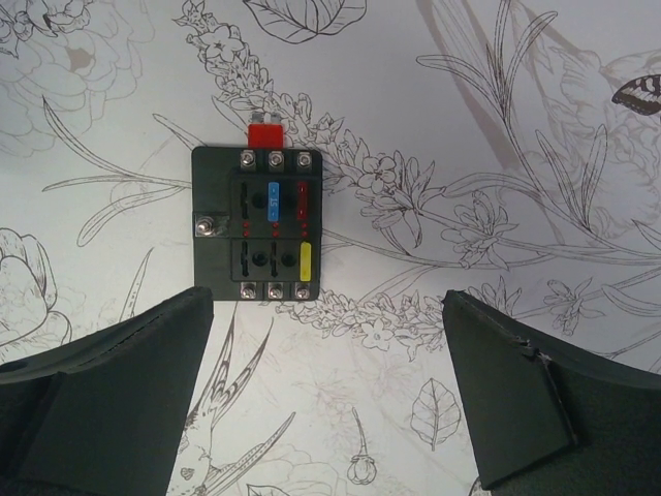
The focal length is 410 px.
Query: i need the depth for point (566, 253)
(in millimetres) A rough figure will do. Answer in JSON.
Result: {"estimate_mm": 251}
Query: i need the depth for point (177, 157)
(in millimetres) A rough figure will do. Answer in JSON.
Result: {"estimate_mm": 221}
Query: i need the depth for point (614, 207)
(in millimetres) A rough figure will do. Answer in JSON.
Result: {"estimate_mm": 250}
